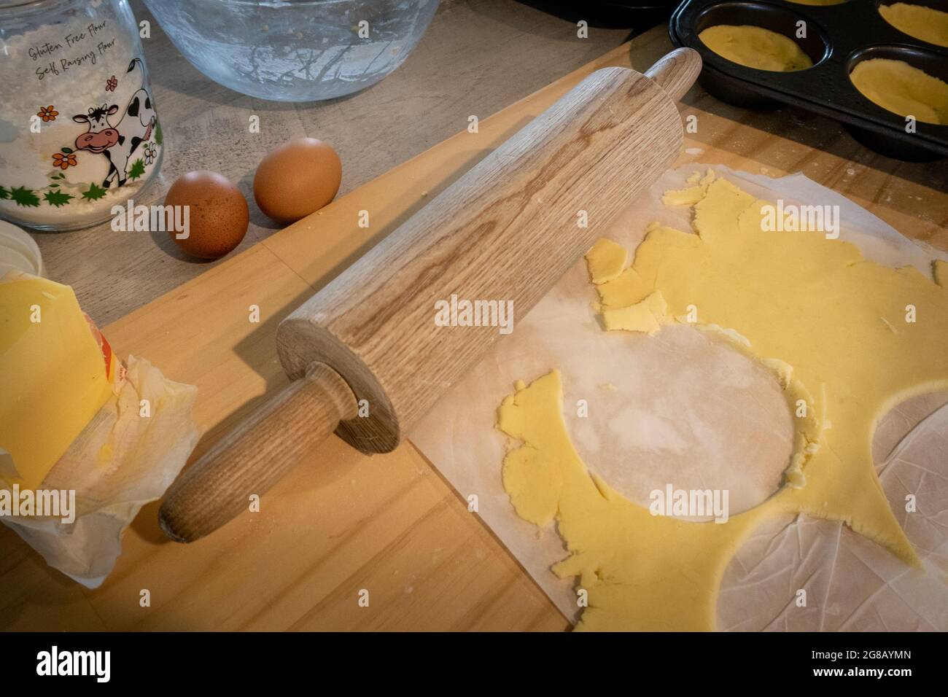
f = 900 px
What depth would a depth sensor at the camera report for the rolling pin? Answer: I'd say 431 millimeters.
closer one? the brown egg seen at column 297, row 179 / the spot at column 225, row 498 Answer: Looks like the spot at column 225, row 498.
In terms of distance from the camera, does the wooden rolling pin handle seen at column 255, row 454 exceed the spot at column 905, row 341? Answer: No.
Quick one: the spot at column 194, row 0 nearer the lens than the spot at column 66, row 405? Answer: No.
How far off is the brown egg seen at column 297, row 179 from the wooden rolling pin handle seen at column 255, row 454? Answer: Roughly 195 millimeters.
